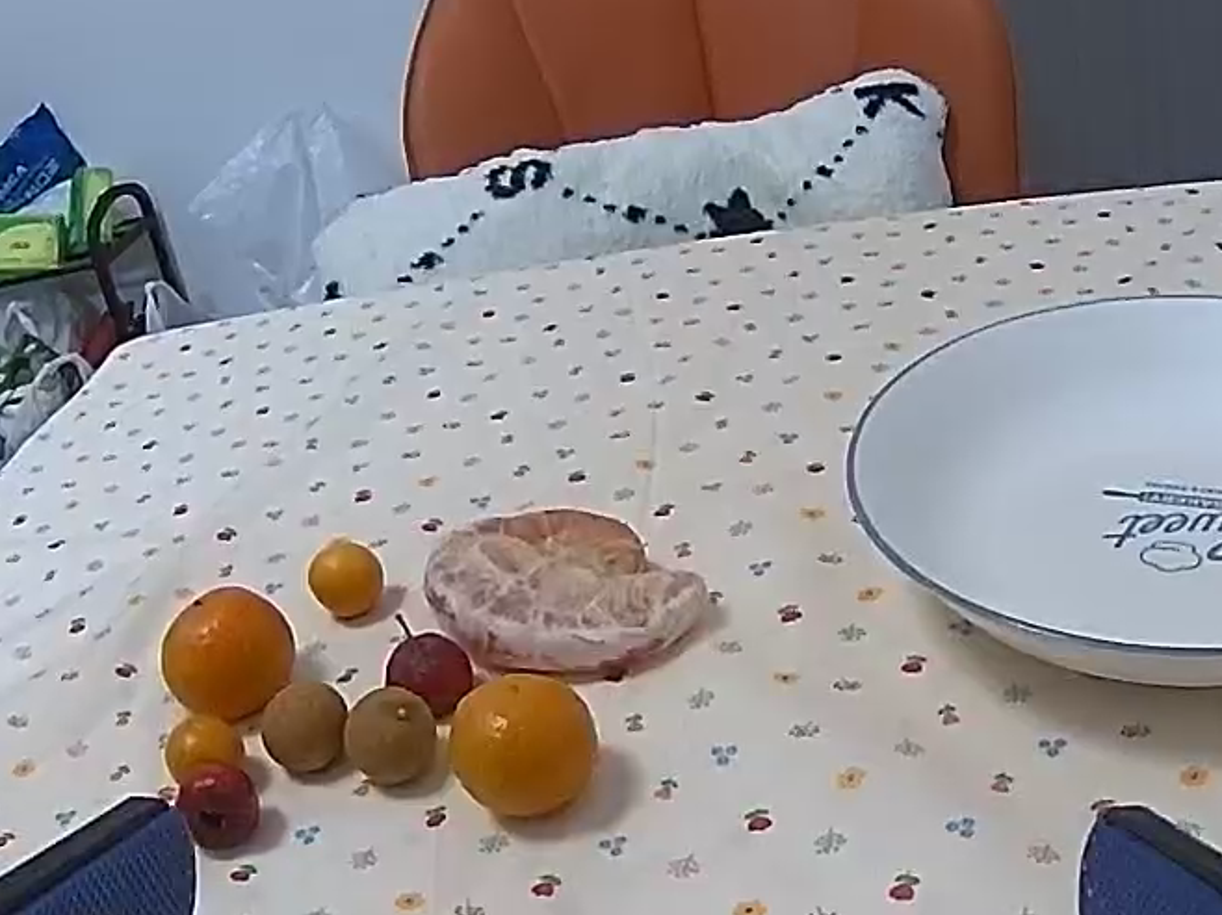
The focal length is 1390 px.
> Which direction, left or right from the camera's perspective, does the orange at <522, 743> travel if someone pushes it directly toward the small red fruit at <223, 810>?
left
> Drag the white bowl at <1172, 490> horizontally toward the nearest side edge of the frame. Which of its sides is at the back, right or left?
left
> After flipping this image so left swaps with right, is the white cushion at <853, 147> on the left or right?
left
> Suppose the small red fruit at <223, 810> got nudged directly away from the orange at <522, 743>. Would it move to the right or left in the image?
left
